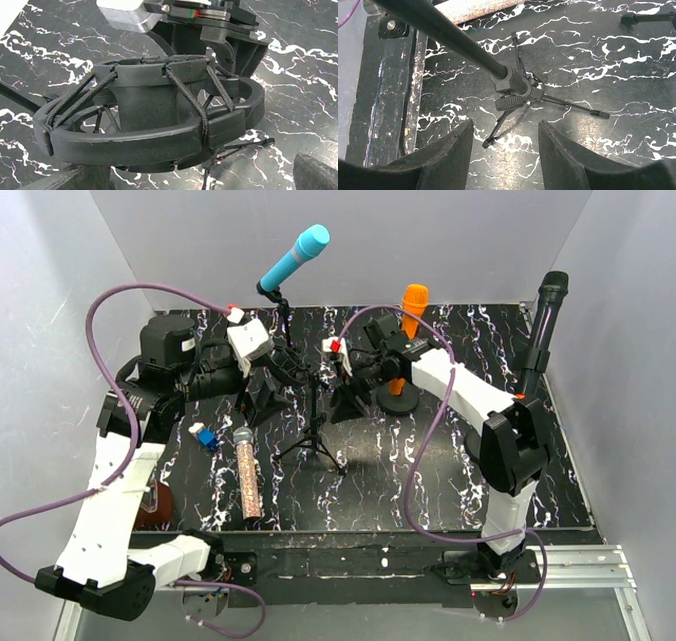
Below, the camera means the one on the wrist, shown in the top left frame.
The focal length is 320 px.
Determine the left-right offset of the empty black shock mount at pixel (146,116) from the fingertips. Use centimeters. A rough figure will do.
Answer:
left by 2
